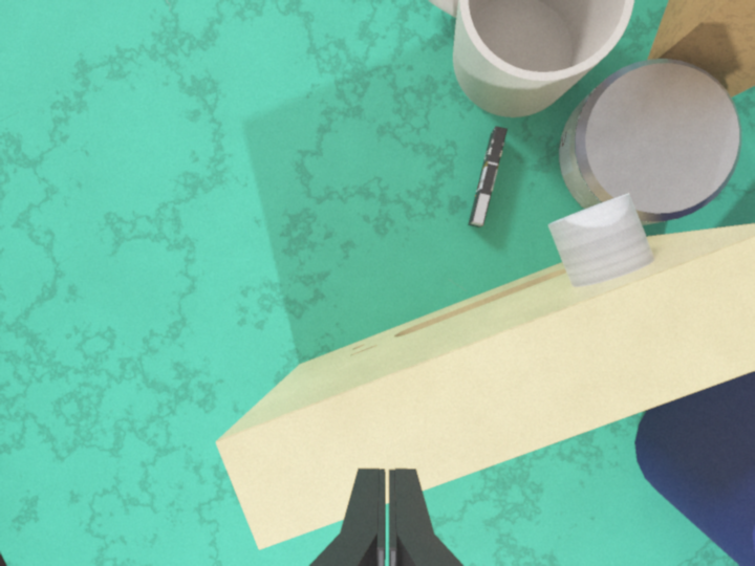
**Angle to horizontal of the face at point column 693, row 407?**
90°

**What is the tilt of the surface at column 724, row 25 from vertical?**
0°

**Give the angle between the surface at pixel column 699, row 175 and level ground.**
0°

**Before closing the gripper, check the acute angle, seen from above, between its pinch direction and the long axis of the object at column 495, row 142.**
76°

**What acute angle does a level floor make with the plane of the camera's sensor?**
4°

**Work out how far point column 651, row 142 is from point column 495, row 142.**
7.9 centimetres

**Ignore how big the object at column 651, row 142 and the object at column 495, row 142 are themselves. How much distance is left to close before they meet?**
3.3 centimetres

